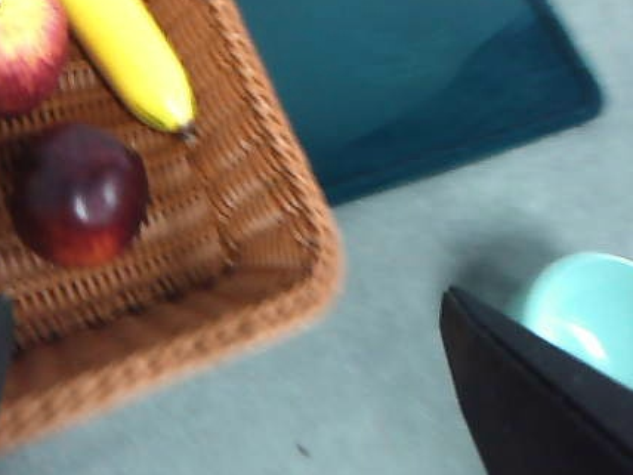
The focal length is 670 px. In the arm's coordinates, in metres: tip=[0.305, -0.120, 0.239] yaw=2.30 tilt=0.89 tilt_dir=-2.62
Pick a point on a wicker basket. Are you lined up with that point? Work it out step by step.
Wicker basket: pixel (234, 262)
Going straight down, the gripper lands at: (119, 438)
Offset right in the image ≈ 0.050 m
Offset up in the image ≈ 0.081 m
Image right, in the arm's axes = (cos(yaw), sin(yaw)) = (cos(2.30), sin(2.30)) = (-0.666, 0.746)
Image up, in the arm's axes = (-sin(yaw), cos(yaw)) = (-0.746, -0.666)
Move = offset right × image right + offset up × image up = 0.050 × (-0.666, 0.746) + 0.081 × (-0.746, -0.666) = (-0.094, -0.017) m
Goal = tip + move = (0.305, -0.120) + (-0.094, -0.017) = (0.211, -0.137) m
Length of the move = √((-0.094)² + (-0.017)²) = 0.096 m
Lined up (within 0.02 m)? 0.096 ≥ 0.02, so no
